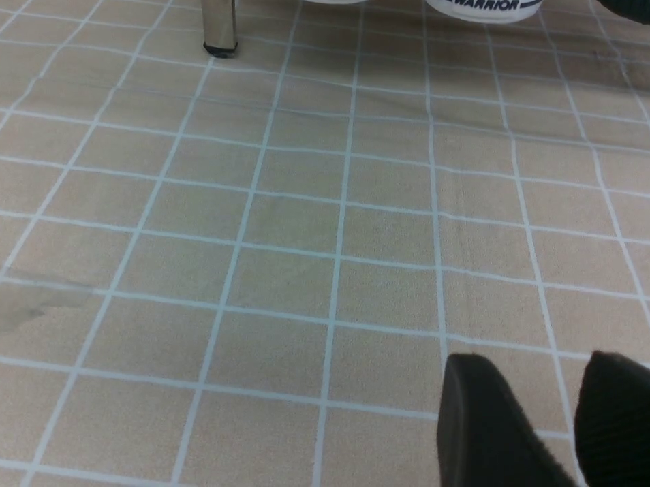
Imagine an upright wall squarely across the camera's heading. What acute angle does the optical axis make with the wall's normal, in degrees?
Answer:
44
